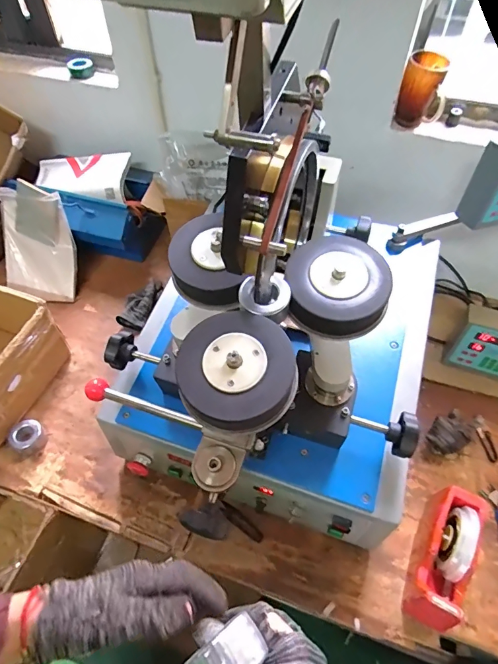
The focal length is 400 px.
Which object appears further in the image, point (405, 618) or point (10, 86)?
point (10, 86)

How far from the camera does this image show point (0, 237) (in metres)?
1.089

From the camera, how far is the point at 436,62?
0.784 meters

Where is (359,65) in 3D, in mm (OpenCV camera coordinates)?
(216, -520, 780)

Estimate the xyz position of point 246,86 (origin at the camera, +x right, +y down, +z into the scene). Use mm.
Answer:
(-3, -234, 380)

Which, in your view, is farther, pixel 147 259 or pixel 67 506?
pixel 147 259

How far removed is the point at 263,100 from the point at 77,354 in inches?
30.03

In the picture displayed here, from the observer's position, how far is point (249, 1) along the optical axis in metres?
0.189

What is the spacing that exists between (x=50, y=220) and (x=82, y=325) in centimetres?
26.5

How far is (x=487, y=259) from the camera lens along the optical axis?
3.075ft

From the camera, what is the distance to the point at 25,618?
0.301 m

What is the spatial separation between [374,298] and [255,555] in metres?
0.501

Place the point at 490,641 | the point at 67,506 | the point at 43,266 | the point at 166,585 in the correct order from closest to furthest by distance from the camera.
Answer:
1. the point at 166,585
2. the point at 490,641
3. the point at 67,506
4. the point at 43,266

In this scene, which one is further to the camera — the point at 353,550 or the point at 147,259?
the point at 147,259

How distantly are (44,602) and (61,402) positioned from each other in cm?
61.8

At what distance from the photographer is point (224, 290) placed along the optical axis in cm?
50.8

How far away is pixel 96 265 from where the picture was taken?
1.132 m

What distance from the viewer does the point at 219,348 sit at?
0.454 metres

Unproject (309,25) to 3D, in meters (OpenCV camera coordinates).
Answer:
(0.108, -0.550, 0.717)

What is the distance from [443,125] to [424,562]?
0.848 meters

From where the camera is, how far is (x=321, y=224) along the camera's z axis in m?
0.670

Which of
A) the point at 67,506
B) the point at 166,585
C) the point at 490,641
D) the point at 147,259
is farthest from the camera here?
the point at 147,259

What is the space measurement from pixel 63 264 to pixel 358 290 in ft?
2.768
